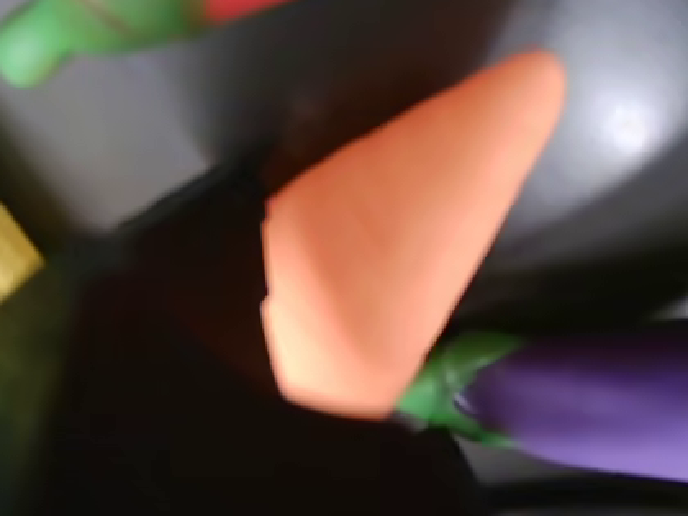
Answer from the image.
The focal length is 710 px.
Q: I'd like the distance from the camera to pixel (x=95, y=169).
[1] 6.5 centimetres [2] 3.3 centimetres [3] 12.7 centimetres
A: 3
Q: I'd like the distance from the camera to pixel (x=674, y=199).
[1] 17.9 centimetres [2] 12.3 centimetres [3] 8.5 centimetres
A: 2
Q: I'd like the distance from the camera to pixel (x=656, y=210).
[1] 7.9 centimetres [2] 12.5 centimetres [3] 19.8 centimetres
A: 2
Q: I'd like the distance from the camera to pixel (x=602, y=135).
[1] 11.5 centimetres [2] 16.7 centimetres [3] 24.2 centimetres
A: 1
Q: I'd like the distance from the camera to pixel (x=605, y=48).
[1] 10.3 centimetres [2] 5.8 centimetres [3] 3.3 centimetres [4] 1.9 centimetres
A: 1
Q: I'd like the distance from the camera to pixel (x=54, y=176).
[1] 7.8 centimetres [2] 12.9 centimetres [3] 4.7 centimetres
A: 2
